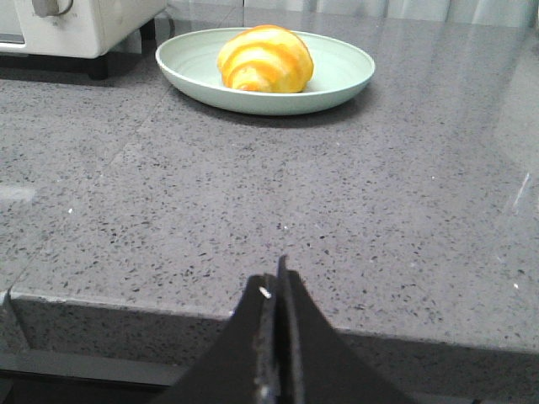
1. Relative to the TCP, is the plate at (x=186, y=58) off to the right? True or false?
false
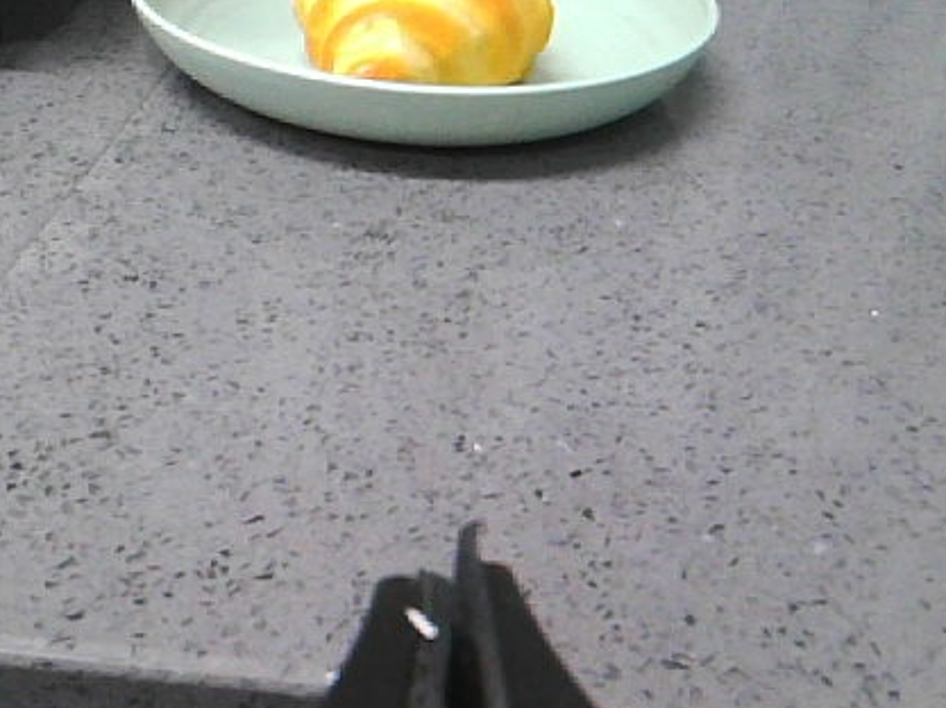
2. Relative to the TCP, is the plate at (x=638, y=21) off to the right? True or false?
true
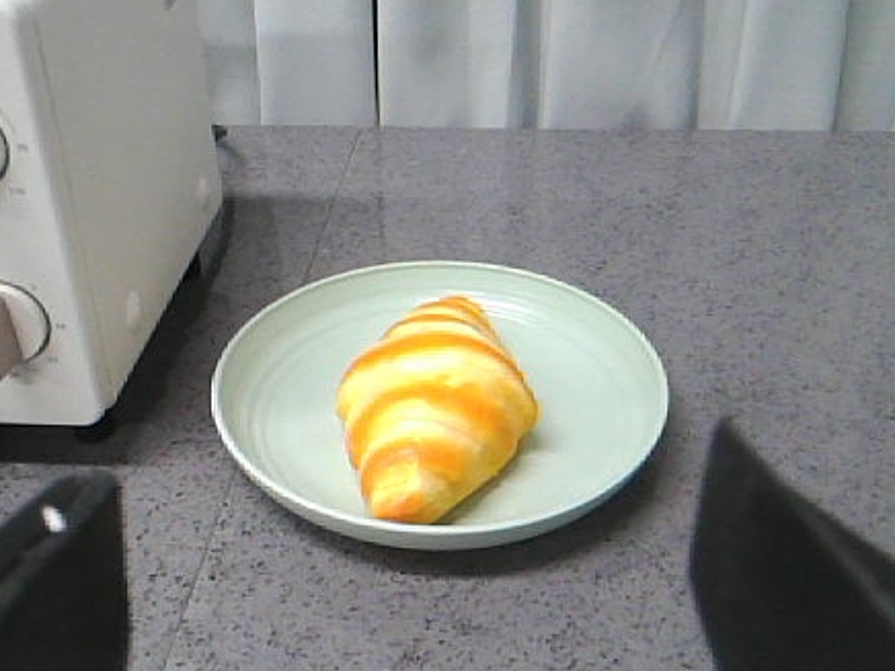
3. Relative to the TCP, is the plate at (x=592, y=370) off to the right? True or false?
true
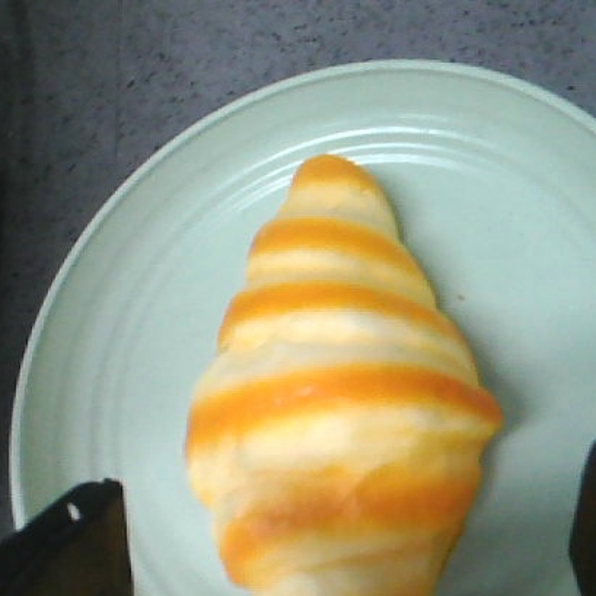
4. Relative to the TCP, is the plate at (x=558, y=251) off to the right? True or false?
true
